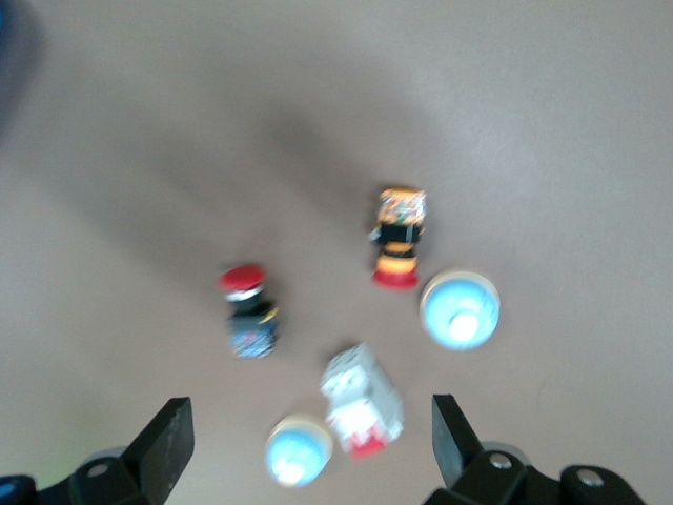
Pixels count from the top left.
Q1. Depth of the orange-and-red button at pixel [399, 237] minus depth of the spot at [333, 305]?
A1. That's about -58 millimeters.

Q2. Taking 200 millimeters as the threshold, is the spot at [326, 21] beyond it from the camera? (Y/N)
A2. Y.

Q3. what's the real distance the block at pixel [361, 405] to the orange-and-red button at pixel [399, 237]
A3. Just about 139 millimeters.

